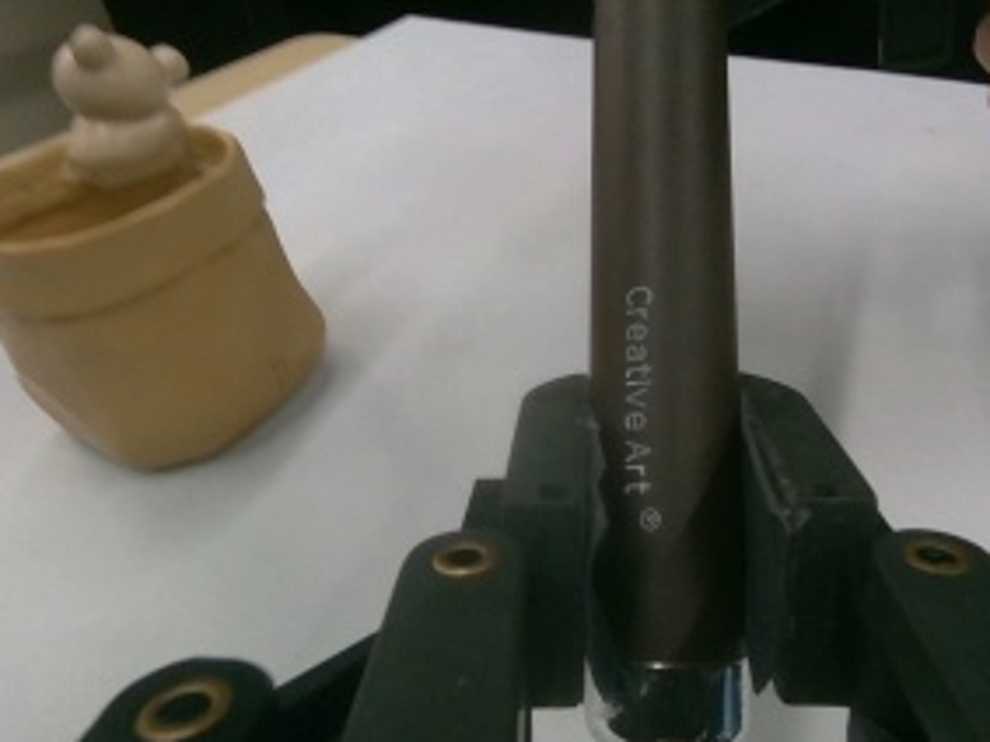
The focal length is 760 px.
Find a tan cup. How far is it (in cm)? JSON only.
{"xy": [148, 309], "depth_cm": 18.8}
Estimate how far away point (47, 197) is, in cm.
21.0
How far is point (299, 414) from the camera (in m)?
0.24
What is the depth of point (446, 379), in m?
0.25
